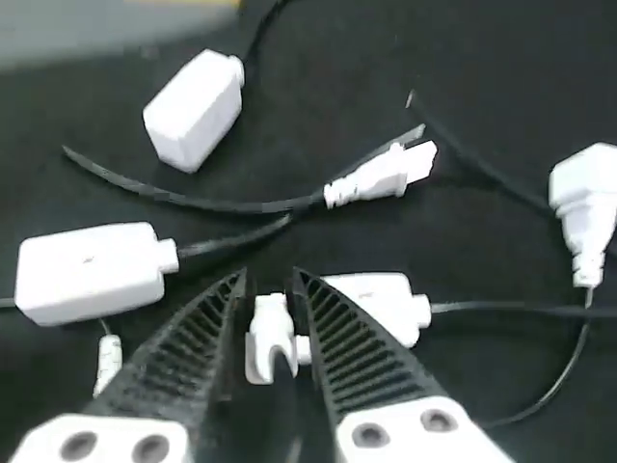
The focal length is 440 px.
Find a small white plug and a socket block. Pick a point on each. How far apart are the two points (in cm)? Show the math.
Small white plug: at (270, 332), depth ≈ 11.8 cm
Socket block: at (88, 270), depth ≈ 16.4 cm
Offset across the image ≈ 7.2 cm
Depth offset = 16.4 - 11.8 = 4.6 cm
Total distance = √(offset across the image² + depth offset²) = √(7.2² + 4.6²) = 8.5 cm
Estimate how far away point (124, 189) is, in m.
0.201
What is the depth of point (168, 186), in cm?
20.3
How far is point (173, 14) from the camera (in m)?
0.245
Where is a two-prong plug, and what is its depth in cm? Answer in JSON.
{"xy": [381, 176], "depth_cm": 19.5}
